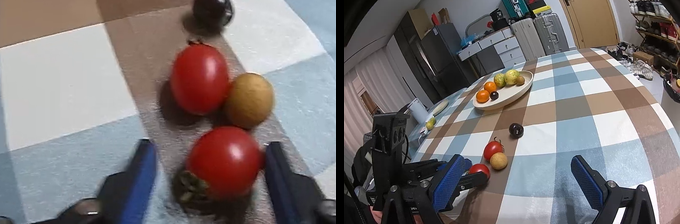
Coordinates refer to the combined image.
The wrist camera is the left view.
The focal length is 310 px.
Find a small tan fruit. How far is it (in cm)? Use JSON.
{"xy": [249, 100], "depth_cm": 15.9}
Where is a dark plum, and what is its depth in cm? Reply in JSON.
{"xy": [213, 8], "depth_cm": 20.4}
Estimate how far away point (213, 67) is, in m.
0.161
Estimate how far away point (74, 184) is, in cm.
13.4
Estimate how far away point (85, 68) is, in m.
0.176
